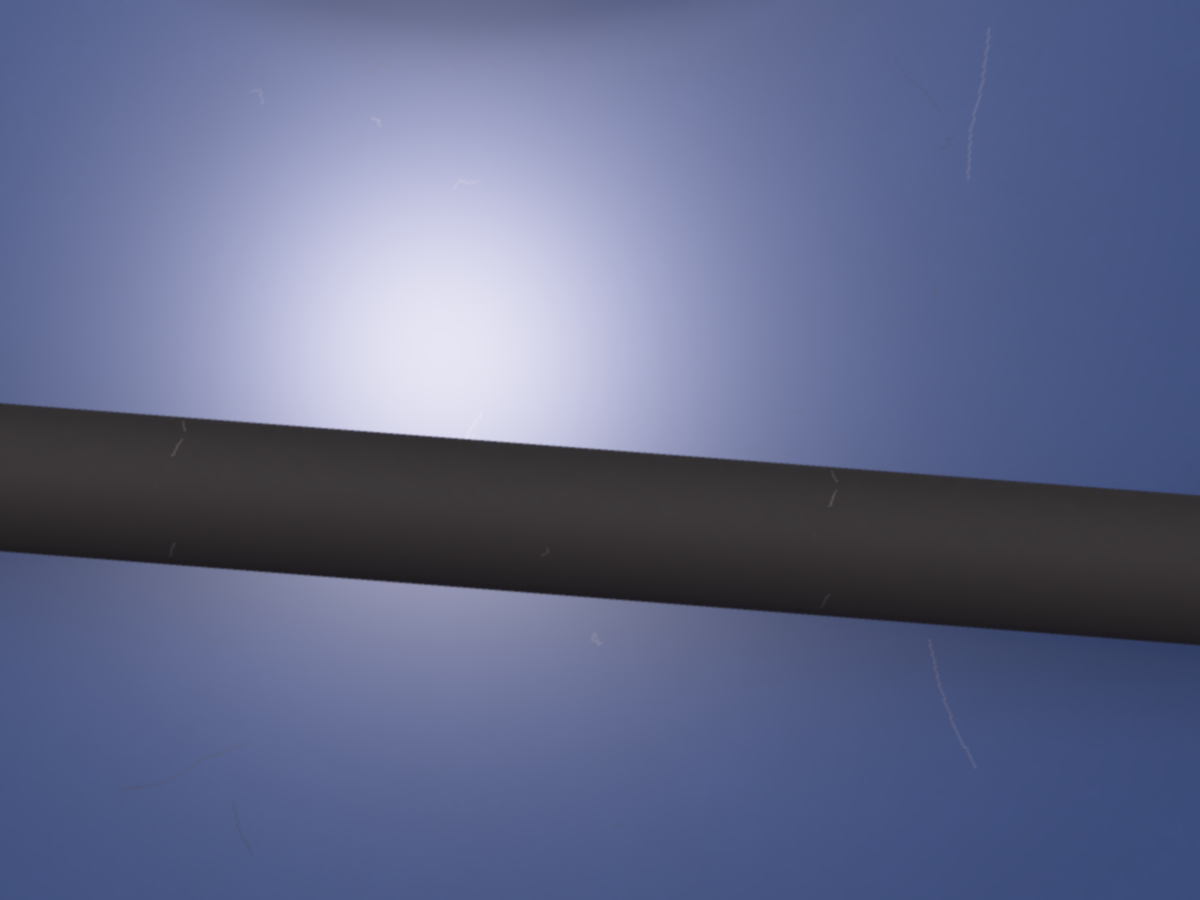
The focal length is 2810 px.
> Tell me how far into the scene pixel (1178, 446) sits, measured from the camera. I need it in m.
0.482 meters
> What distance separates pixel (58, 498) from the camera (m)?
0.460 meters
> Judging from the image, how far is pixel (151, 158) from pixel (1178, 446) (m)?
0.185 meters
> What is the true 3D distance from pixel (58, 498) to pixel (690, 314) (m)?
0.112 meters
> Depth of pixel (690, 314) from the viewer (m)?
0.486 meters
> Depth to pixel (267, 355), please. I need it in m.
0.487 meters
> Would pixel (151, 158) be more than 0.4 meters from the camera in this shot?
Yep
